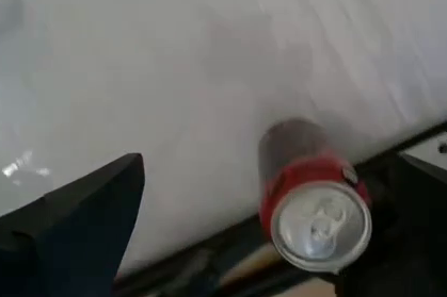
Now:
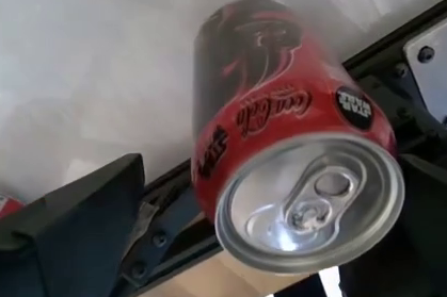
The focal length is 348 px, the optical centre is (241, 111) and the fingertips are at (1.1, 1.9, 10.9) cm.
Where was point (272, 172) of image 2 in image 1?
[302, 199]
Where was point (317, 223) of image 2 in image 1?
[325, 234]
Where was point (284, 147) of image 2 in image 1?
[309, 186]
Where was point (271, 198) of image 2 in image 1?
[301, 216]
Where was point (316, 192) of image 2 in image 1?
[325, 214]
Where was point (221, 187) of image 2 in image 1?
[275, 206]
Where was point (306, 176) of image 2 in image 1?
[320, 205]
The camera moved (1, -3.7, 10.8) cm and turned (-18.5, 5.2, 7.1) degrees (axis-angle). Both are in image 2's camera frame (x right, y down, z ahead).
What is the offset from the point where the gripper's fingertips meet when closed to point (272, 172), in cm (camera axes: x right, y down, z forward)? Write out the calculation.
In image 1: (302, 199)
Lens distortion: small
Corrected for the turn = (302, 199) rotated by (18.5, -5.2, -7.1) degrees = (272, 79)
Shift in y = 79 - 172 = -93 px
Pixels from centre = 79 - 111 = -32 px
Depth = (focal length * move down - pixels from centre * move ahead) / shift = (348 * (-3.7) - (-32) * 10.8) / (-93) = (-1287.6 - (-345.6)) / (-93) = -942 / (-93) = 10.1 cm
Right of the camera = (x - centre x) * depth / focal length = (272 - 241) * 10.1 / 348 = 0.9 cm
Down from the camera = (y - centre y) * depth / focal length = (172 - 111) * 10.1 / 348 = 1.8 cm
Offset = (right, down, depth) - fingertips = (0.9, 1.8, 10.1) - (1.1, 1.9, 10.9) = (-0.2, -0.1, -0.8) cm
Between the fingers? yes
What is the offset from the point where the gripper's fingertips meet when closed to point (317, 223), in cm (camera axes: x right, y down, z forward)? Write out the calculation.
In image 1: (325, 234)
Lens distortion: small
Corrected for the turn = (325, 234) rotated by (18.5, -5.2, -7.1) degrees = (295, 108)
Shift in y = 108 - 223 = -115 px
Pixels from centre = 108 - 111 = -3 px
Depth = (focal length * move down - pixels from centre * move ahead) / shift = (348 * (-3.7) - (-3) * 10.8) / (-115) = (-1287.6 - (-32.4)) / (-115) = -1255.2 / (-115) = 10.9 cm
Right of the camera = (x - centre x) * depth / focal length = (317 - 241) * 10.9 / 348 = 2.4 cm
Down from the camera = (y - centre y) * depth / focal length = (223 - 111) * 10.9 / 348 = 3.5 cm
Offset = (right, down, depth) - fingertips = (2.4, 3.5, 10.9) - (1.1, 1.9, 10.9) = (1.3, 1.6, 0.0) cm
Between the fingers? maybe
